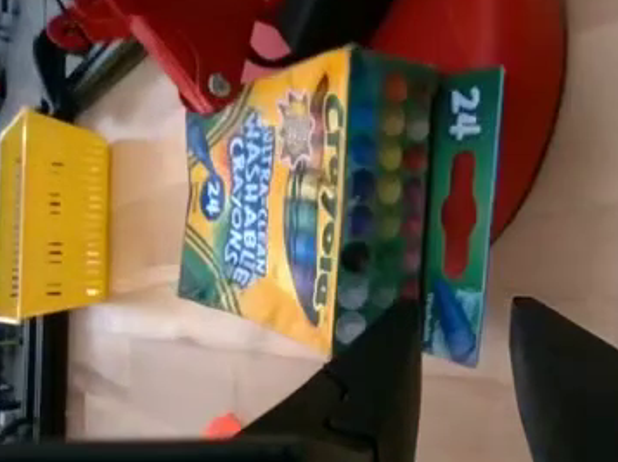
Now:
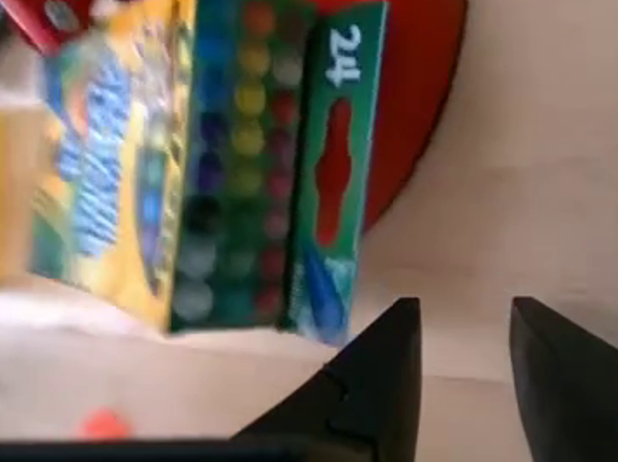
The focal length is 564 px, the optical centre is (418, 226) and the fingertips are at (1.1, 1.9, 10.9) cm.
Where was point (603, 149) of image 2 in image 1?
out of view
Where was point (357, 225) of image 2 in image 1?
[484, 262]
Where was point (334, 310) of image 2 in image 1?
[466, 335]
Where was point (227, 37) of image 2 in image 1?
[373, 107]
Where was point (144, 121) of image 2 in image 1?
[289, 173]
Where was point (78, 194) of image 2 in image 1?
[227, 232]
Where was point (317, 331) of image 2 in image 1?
[450, 352]
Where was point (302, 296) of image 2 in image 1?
[433, 321]
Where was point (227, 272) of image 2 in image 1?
[376, 303]
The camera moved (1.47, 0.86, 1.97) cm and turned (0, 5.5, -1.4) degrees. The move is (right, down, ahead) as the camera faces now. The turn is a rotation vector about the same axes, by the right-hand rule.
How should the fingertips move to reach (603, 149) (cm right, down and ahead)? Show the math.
Same point in image 1: out of view, so can't triangulate
Estimated depth ≈ 11.2 cm
Right of the camera = (x − centre x) × depth / focal length = (603 − 418) × 11.2 / 564 = 3.7 cm
Down from the camera = (y − centre y) × depth / focal length = (149 − 226) × 11.2 / 564 = -1.5 cm
From the fingertips = (right, down, depth) − fingertips = (3.7, -1.5, 11.2) − (1.1, 1.9, 10.9) = (2.6, -3.4, 0.3) cm
Between the fingers? no
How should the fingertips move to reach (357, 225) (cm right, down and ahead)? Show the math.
Same point in image 1: (484, 262)
Lens distortion: small
Corrected for the turn = (484, 262) rotated by (0, -5.5, 1.4) degrees = (429, 263)
Disparity in x = 429 − 357 = 72 px
Pixels from centre = 429 − 418 = 11 px
Depth = (focal length × move right − pixels from centre × move ahead) / disparity = (564 × 1.47 − 11 × 1.97) / 72 = (829.08 − 21.67) / 72 = 807.41 / 72 = 11.2 cm
Right of the camera = (x − centre x) × depth / focal length = (357 − 418) × 11.2 / 564 = -1.2 cm
Down from the camera = (y − centre y) × depth / focal length = (225 − 226) × 11.2 / 564 = 0.0 cm
From the fingertips = (right, down, depth) − fingertips = (-1.2, 0.0, 11.2) − (1.1, 1.9, 10.9) = (-2.3, -1.9, 0.3) cm
Between the fingers? maybe
